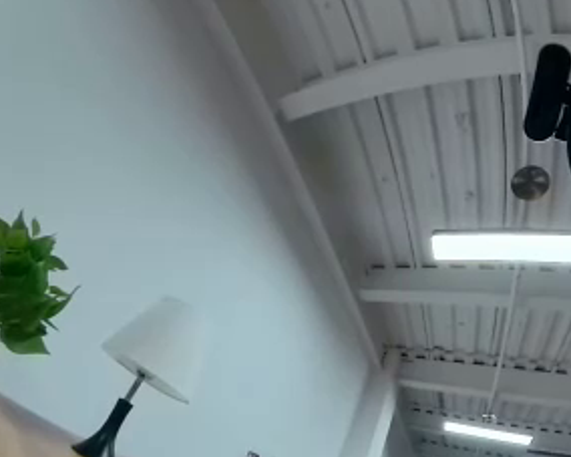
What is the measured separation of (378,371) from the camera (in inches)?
106.44

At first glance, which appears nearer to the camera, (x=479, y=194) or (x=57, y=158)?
(x=57, y=158)

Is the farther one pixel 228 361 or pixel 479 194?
pixel 479 194

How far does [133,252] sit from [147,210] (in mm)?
163

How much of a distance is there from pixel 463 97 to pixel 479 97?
8.2cm

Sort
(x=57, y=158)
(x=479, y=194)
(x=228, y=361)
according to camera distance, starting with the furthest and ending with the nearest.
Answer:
(x=479, y=194), (x=228, y=361), (x=57, y=158)

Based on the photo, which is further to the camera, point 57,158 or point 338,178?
point 338,178

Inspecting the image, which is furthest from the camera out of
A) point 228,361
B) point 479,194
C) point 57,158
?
point 479,194

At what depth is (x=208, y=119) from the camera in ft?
4.64

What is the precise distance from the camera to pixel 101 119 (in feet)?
3.10

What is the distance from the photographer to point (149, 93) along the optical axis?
1147 millimetres

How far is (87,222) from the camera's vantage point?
88.2cm

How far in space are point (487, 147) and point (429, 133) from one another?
0.34 metres

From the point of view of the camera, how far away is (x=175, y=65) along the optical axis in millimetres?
1294

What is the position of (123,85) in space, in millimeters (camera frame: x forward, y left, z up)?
(1029, 551, 524)

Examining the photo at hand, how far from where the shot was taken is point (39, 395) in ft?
2.08

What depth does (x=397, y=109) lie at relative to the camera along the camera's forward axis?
170.4 cm

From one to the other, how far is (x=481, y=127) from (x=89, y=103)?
177.9 cm

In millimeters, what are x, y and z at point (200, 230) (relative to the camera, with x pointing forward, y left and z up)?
(1283, 355, 1)

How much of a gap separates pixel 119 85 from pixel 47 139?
34.3 centimetres

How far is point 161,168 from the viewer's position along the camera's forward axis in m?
1.15

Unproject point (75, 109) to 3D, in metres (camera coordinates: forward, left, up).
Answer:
(0.860, 0.622, 0.395)

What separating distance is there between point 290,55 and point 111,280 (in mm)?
1521
